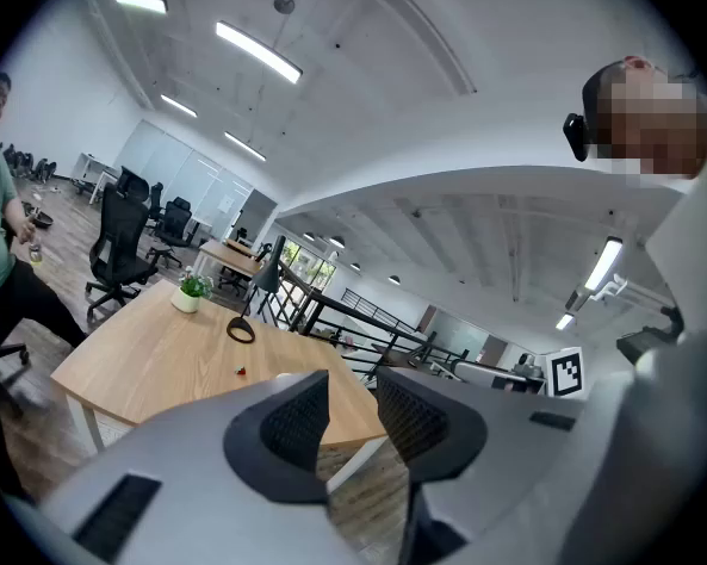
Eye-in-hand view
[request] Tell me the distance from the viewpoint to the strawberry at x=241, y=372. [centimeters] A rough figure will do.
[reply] 54
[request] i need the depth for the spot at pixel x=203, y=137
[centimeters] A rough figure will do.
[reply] 313
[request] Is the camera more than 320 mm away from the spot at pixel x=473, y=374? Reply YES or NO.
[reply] NO
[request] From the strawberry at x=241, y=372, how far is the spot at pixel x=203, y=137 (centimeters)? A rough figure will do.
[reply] 616
